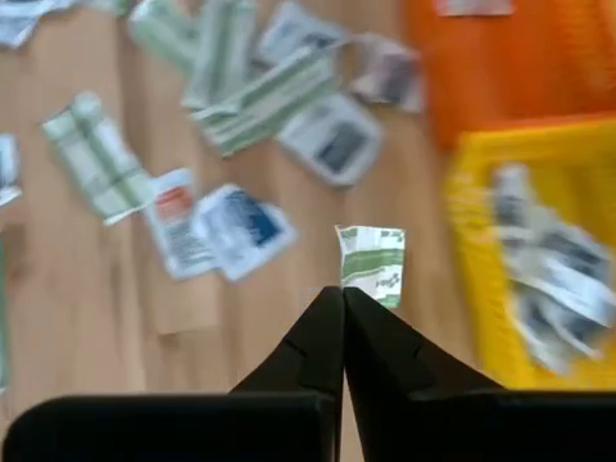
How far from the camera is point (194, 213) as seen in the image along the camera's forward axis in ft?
0.805

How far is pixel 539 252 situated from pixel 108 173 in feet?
0.856

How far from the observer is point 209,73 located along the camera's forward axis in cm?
26.2

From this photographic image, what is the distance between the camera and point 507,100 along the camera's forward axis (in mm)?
288

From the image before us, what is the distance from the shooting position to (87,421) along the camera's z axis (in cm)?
3.5

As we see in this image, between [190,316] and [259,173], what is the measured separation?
0.310 feet

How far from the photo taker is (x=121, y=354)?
0.230m

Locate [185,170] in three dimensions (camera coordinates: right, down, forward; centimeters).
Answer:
(-7.4, -3.7, 25.2)

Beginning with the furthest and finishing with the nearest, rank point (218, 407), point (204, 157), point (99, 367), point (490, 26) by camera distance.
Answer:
point (490, 26) > point (204, 157) > point (99, 367) > point (218, 407)

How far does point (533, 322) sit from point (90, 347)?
25.3cm

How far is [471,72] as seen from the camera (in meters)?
0.288

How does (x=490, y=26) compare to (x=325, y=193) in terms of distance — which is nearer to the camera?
(x=325, y=193)

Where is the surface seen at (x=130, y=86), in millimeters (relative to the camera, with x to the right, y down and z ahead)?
(-110, -89, 256)

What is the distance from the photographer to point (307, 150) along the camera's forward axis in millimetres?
262

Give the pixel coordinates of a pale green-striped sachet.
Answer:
[372, 263]

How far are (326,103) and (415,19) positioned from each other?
8.6cm

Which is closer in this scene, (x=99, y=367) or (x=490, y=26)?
(x=99, y=367)

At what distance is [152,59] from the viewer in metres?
0.261
